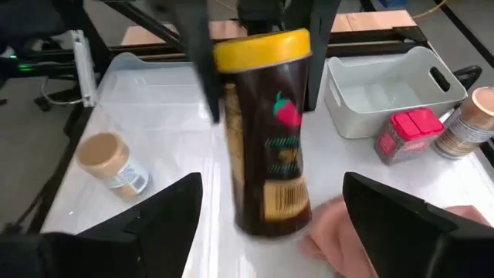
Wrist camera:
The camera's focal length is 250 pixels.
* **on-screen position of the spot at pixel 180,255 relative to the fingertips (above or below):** Below
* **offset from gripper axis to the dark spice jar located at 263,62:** Left by 0.6 centimeters / up by 4.9 centimeters
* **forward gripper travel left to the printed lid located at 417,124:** 25.3 centimeters
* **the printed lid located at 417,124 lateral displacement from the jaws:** Right by 23.1 centimeters
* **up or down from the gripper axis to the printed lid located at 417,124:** Down
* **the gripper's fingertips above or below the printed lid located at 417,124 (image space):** Below
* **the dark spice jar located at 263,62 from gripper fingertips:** 5.2 centimeters
